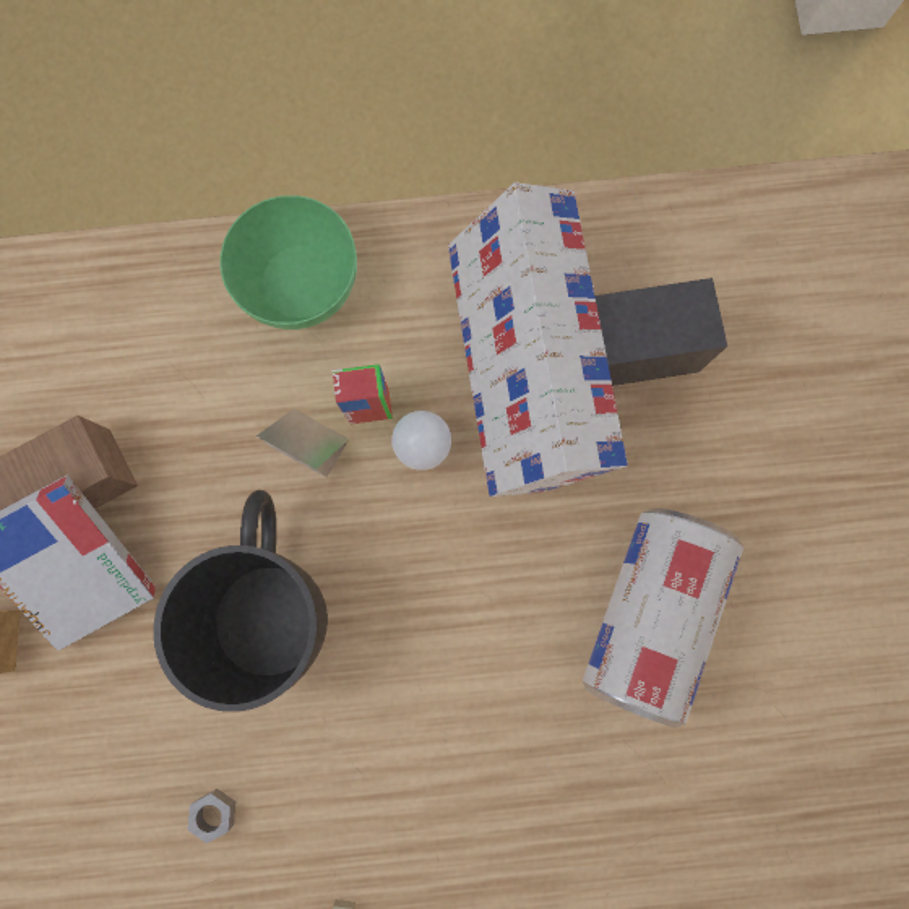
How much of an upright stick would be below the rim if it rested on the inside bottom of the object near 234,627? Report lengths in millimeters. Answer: 82
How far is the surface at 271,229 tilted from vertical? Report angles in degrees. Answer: 29
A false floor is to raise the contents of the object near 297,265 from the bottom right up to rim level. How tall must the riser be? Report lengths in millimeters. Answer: 40
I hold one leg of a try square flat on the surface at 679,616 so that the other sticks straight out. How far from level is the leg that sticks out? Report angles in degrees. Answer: 87
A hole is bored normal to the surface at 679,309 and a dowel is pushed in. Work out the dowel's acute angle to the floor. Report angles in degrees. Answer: 90
